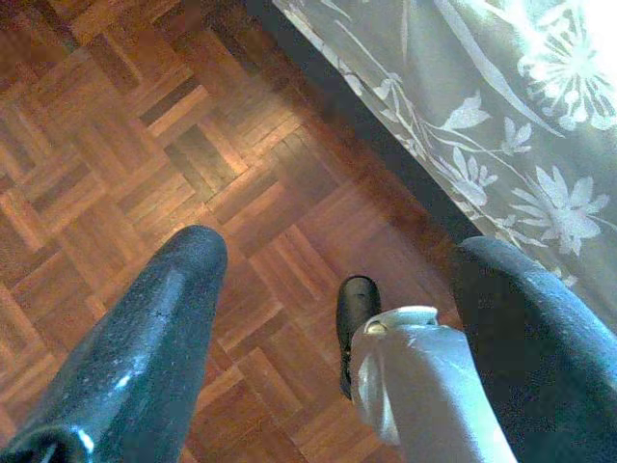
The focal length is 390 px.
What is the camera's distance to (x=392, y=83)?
0.389m

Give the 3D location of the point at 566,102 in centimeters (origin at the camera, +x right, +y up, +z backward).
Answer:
(17.1, 8.6, -25.4)

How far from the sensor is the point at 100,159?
0.693 metres

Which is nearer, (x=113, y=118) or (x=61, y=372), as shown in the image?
(x=61, y=372)

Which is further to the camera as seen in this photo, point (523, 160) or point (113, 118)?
point (113, 118)

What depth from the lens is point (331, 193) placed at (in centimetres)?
66.4

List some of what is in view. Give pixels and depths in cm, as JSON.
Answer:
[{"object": "dark wooden parquet floor", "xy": [146, 125], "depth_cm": 69.2}]

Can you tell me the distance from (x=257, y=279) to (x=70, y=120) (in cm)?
45.2

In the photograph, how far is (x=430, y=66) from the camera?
1.068ft

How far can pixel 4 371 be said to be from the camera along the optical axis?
67.3 centimetres

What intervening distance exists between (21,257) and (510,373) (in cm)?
82.5

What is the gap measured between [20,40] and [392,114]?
0.733 metres

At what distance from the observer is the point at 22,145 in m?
0.705

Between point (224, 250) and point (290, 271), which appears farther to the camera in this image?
point (290, 271)

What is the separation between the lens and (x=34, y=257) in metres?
0.686

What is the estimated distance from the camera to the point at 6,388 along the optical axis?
67.1 cm

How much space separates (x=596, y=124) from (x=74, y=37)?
832mm

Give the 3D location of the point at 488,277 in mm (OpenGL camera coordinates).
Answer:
(39, -10, -84)
